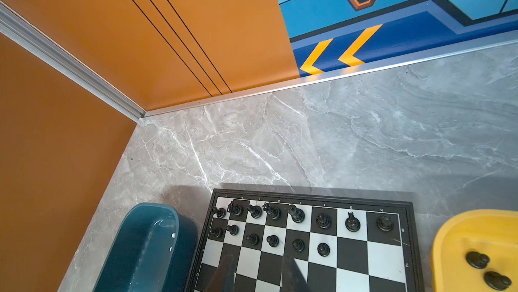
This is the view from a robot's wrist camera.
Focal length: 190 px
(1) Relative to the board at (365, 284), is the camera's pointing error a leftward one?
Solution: yes
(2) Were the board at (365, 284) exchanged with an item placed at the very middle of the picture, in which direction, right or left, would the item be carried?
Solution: right
